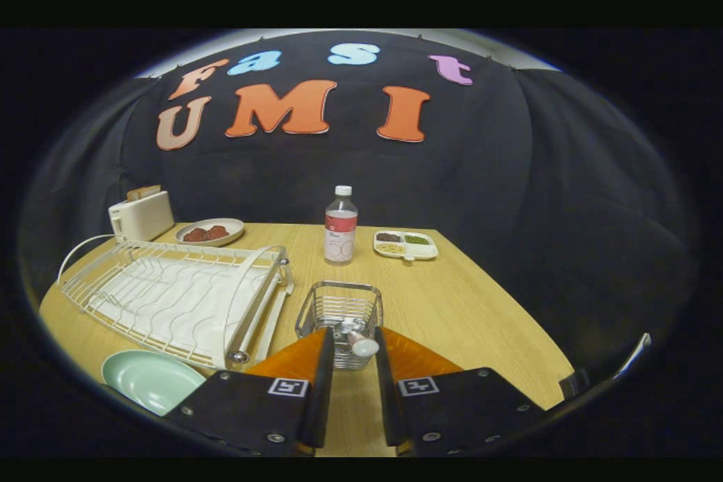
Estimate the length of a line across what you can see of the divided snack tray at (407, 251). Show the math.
True span ≈ 15.5 cm
Edges: (373, 243), (437, 248)
Span in pixels = √((437 - 373)² + (248 - 243)²) = 64 px
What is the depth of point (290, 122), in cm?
57.8
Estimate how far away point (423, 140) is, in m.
0.630
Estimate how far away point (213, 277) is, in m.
0.369
